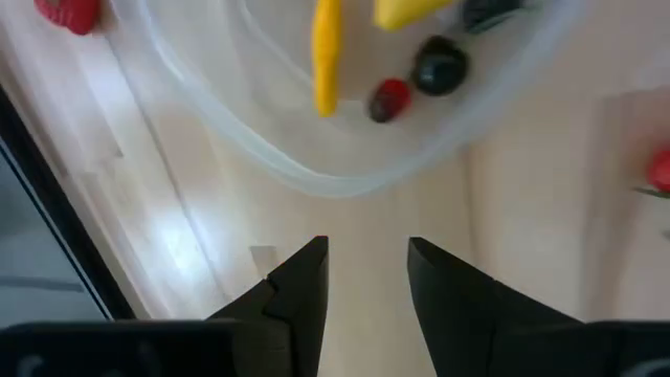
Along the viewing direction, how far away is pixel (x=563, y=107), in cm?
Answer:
Approximately 15.7 cm.
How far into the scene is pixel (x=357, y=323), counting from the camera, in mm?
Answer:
Its depth is about 259 mm.
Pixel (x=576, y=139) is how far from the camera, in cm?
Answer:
16.1 cm, roughly.
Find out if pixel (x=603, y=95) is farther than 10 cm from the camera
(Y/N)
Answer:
Y
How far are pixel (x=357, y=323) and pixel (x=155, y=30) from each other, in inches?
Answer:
I'd say 9.6 in.
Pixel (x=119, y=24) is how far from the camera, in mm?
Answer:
Close to 216 mm.
